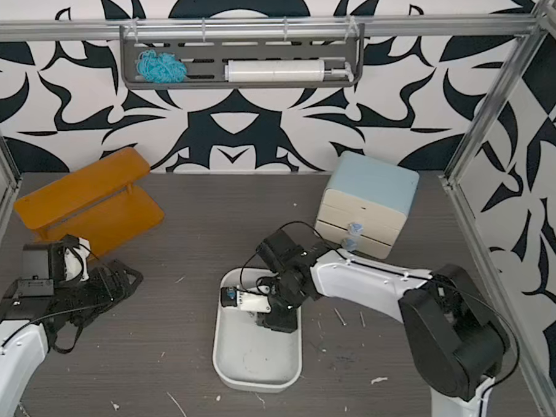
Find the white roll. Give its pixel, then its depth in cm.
(236, 70), 91.6 cm
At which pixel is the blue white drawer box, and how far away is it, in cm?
(365, 206), 96.8 cm
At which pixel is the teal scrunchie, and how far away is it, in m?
(162, 67), 0.919 m
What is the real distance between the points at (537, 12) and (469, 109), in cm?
25.1
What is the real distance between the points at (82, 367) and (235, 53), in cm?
68.9
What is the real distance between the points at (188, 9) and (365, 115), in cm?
49.7
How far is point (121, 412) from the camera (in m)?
0.849
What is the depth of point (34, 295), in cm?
65.2
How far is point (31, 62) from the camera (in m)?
1.017
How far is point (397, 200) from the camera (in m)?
0.967
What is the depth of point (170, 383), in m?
0.880
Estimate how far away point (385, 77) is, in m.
1.036
